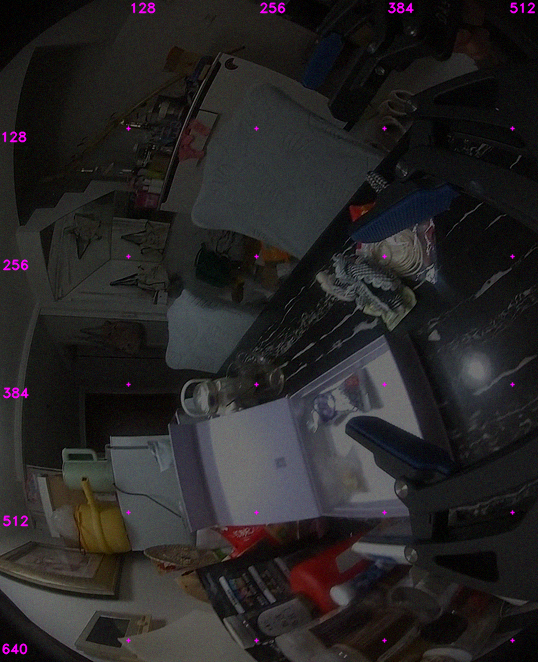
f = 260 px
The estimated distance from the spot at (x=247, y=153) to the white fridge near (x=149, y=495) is 123 centimetres.
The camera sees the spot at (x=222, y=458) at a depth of 43 centimetres.
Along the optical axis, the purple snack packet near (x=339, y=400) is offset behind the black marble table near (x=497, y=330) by 15 centimetres.
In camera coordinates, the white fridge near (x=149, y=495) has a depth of 77 centimetres.
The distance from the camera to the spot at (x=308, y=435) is 41 centimetres.
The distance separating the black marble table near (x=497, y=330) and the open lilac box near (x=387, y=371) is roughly 17 centimetres.
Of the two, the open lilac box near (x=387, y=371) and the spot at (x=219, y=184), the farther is the spot at (x=219, y=184).
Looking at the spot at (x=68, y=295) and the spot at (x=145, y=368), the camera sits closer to the spot at (x=68, y=295).
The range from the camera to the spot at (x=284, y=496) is 37 centimetres.
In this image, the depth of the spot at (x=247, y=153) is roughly 53 centimetres.
